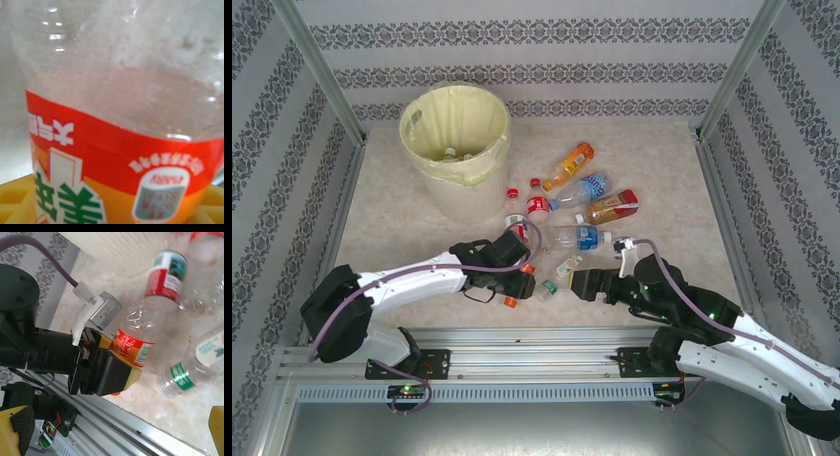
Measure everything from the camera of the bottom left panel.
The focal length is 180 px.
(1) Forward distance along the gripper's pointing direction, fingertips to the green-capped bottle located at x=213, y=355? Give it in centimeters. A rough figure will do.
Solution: 12 cm
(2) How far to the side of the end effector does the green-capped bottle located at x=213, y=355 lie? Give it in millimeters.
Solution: Right: 112 mm
